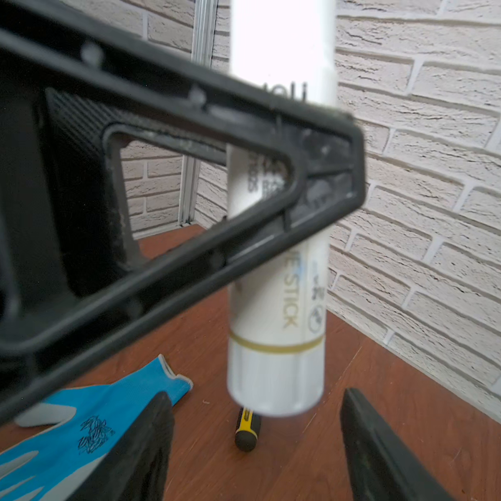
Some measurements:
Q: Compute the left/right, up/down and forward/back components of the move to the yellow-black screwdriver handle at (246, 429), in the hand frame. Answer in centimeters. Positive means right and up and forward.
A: -0.8, -23.7, 13.9
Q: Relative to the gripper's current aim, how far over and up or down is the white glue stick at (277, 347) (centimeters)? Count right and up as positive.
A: 0.6, 4.1
